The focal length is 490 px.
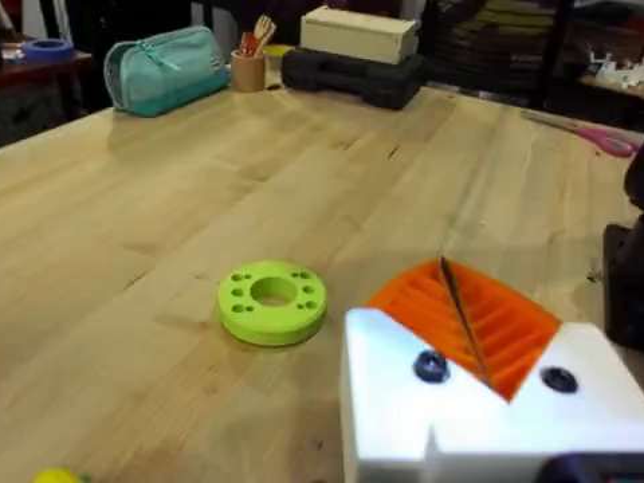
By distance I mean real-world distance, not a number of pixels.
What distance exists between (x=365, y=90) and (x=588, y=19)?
57.35 inches

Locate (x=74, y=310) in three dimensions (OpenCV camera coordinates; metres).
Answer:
(-0.198, 0.055, 0.391)

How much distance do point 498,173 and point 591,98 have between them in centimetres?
142.1

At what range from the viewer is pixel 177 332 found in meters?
0.381

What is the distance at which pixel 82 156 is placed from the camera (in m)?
0.613

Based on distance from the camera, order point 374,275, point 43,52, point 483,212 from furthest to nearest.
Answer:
point 43,52 > point 483,212 > point 374,275

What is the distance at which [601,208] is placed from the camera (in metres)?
0.605

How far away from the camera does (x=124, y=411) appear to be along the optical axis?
32.0cm

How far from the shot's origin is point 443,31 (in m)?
1.759

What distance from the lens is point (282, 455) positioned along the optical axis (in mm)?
303

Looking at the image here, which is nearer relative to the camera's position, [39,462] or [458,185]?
[39,462]

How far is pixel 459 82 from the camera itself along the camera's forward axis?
1824 millimetres

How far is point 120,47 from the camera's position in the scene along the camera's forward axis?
2.462ft

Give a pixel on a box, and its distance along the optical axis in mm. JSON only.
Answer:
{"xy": [361, 34], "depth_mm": 857}

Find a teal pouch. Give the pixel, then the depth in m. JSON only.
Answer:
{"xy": [168, 67], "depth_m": 0.761}

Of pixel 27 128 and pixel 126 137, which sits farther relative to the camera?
pixel 27 128

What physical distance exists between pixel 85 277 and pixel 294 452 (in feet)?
0.809

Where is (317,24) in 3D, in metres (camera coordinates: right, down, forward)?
(-0.008, -0.387, 0.877)

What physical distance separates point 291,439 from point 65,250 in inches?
11.29
